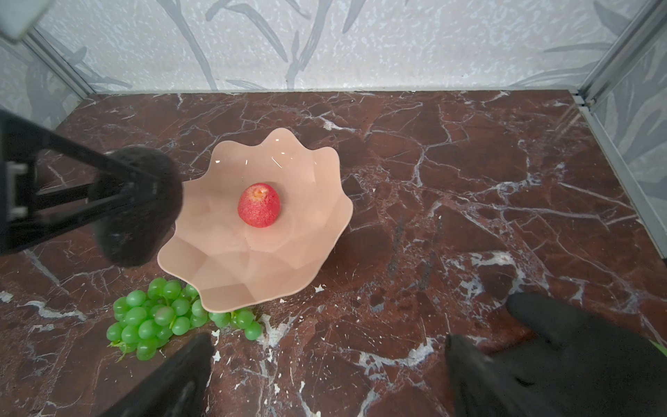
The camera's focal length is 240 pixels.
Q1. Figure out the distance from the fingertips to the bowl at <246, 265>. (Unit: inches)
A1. 9.8

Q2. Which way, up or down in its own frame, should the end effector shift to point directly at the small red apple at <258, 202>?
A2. down

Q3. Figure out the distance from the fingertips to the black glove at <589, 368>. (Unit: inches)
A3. 11.4

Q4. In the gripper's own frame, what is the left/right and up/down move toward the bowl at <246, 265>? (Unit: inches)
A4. left 4.0, then down 4.7

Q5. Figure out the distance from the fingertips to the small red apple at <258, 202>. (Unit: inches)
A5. 9.8

